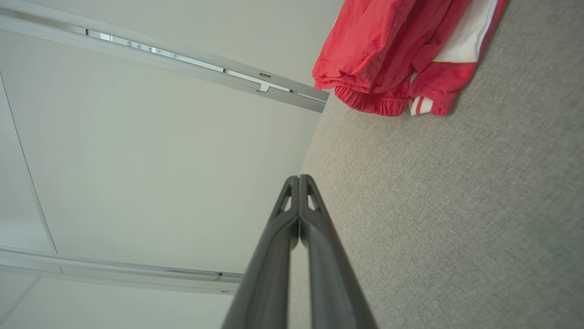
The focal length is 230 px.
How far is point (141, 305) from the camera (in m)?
1.081
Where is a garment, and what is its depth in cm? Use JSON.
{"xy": [392, 60], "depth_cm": 18.0}
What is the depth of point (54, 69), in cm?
59.4
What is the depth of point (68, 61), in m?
0.590
